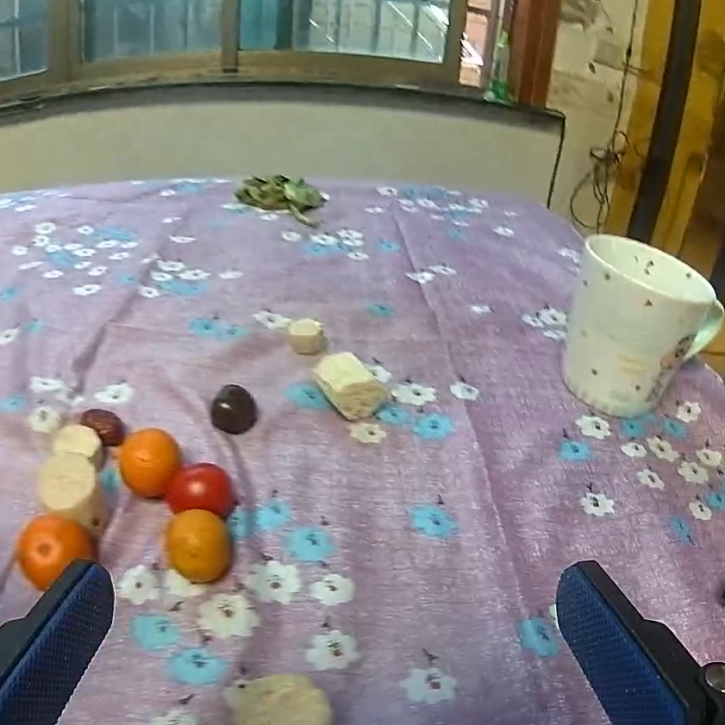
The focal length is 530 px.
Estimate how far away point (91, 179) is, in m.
1.23
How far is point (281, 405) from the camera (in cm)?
31.8
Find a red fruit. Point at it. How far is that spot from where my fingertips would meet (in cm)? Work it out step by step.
Where the fingertips would meet: pixel (336, 555), depth ≈ 12.9 cm
Red fruit: pixel (199, 485), depth ≈ 23.8 cm
Ahead = object depth - fingertip depth = 23.8 - 12.9 = 10.9 cm
Right of the fingertips ≈ -6.2 cm
Down from the fingertips ≈ -0.1 cm
Total distance = √(ahead² + right² + down²) = √(10.9² + (-6.2)² + (-0.1)²) = 12.5 cm
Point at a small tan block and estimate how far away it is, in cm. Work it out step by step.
Location: (347, 384)
Edges: (323, 358), (373, 411)
Size in pixels = √((373 - 323)² + (411 - 358)²) = 73 px
Actual size ≈ 4.3 cm
Distance from the camera = focal length × actual size / size in pixels = 530 × 4.3 / 73 = 31.2 cm
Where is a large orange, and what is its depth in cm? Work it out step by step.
Location: (195, 540)
Edges: (197, 509), (197, 583)
Size in pixels = 583 - 509 = 74 px
Actual size ≈ 3.1 cm
Distance from the camera = focal length × actual size / size in pixels = 530 × 3.1 / 74 = 22.2 cm
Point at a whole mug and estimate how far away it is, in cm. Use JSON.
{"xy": [645, 309], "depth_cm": 27.8}
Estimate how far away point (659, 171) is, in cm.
113.6
